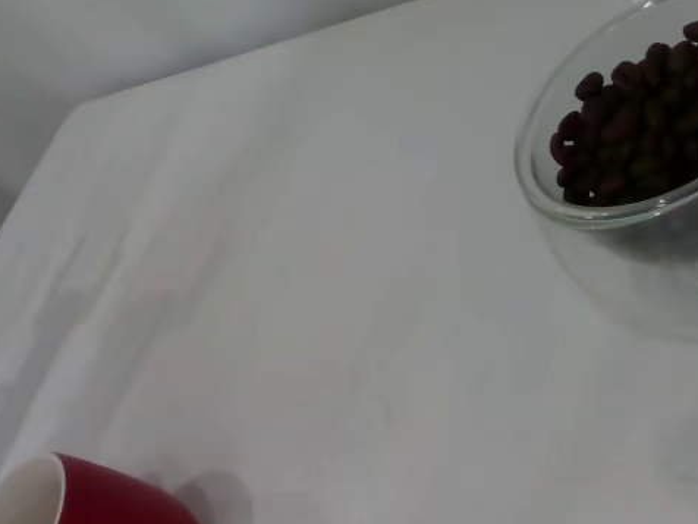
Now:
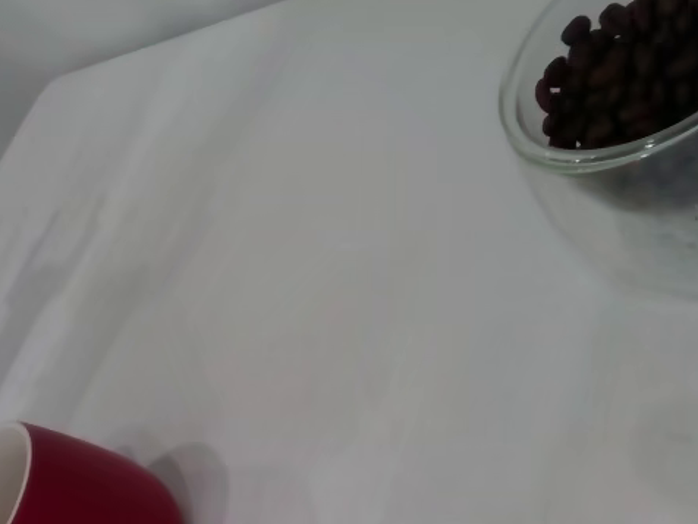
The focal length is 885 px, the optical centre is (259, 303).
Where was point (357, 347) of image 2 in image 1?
[378, 381]
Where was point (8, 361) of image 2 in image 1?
[35, 385]
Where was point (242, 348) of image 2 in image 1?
[266, 379]
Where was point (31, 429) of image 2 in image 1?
[65, 459]
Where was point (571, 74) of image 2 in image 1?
[584, 128]
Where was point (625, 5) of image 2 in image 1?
[636, 62]
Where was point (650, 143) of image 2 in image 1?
[660, 202]
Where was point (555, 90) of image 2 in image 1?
[568, 143]
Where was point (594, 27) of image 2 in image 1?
[606, 83]
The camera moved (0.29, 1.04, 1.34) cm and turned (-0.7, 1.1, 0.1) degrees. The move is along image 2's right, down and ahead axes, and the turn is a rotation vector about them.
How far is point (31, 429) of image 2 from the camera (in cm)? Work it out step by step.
In image 1: (65, 459)
Lens distortion: small
With the camera's turn undone = (65, 459) rotated by (0.7, -1.1, -0.1) degrees = (48, 449)
Parallax in y = 449 − 429 = 20 px
Pixels from centre = 449 − 303 = 146 px
Depth = (focal length × move down − pixels from centre × move ahead) / parallax = (885 × 1.04 − 146 × 1.34) / 20 = (920.4 − 195.64) / 20 = 724.76 / 20 = 36.2 cm
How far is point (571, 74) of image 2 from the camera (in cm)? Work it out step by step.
In image 1: (584, 128)
Lens distortion: small
With the camera's turn undone = (584, 128) rotated by (0.7, -1.1, -0.1) degrees = (565, 117)
Parallax in y = 117 − 74 = 43 px
Pixels from centre = 117 − 303 = -186 px
Depth = (focal length × move down − pixels from centre × move ahead) / parallax = (885 × 1.04 − (-186) × 1.34) / 43 = (920.4 − (-249.24)) / 43 = 1169.64 / 43 = 27.2 cm
